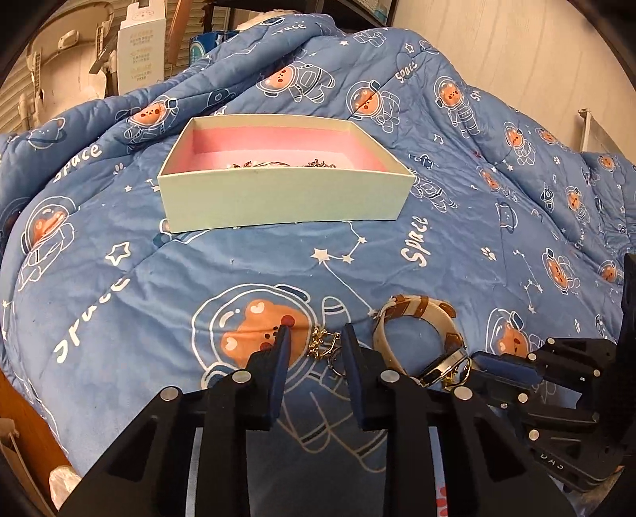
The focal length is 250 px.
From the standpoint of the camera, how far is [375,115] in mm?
338

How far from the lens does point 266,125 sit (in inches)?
9.80

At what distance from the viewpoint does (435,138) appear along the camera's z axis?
37.8 cm

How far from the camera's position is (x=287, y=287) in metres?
0.145

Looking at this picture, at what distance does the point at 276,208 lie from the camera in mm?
173

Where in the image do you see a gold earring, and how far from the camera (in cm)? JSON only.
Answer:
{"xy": [324, 345], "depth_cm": 12.4}

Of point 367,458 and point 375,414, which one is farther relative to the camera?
point 367,458

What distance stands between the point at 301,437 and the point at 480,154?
574 mm

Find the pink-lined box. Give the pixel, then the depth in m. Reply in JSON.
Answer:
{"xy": [278, 187], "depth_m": 0.159}

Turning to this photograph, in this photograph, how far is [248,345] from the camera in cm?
11.6

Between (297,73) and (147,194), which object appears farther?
(297,73)

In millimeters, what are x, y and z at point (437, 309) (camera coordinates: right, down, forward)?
(76, 27, 140)

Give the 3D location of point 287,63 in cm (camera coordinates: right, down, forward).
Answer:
(-5.5, -37.8, 33.0)

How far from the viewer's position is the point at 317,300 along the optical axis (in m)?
0.143

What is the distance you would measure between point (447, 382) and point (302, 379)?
0.089 meters

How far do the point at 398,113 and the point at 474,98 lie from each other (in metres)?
0.246

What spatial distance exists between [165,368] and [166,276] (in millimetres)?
60

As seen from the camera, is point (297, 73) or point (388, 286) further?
point (297, 73)

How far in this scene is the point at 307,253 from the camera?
6.64 inches
